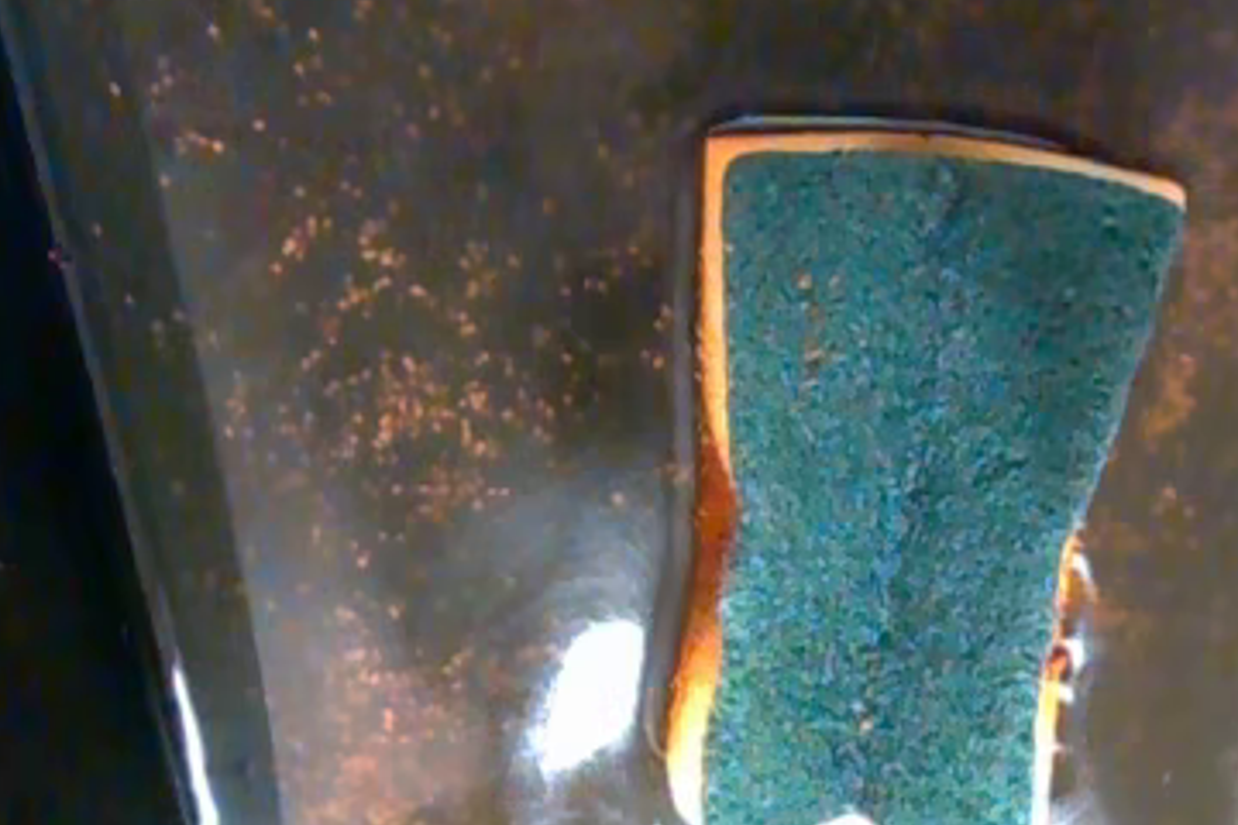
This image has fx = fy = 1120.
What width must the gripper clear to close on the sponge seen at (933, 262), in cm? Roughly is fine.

Best guess: 4 centimetres.

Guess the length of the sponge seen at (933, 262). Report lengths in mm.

I'd guess 81 millimetres.

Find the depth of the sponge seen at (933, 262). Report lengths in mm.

About 119 millimetres from the camera.

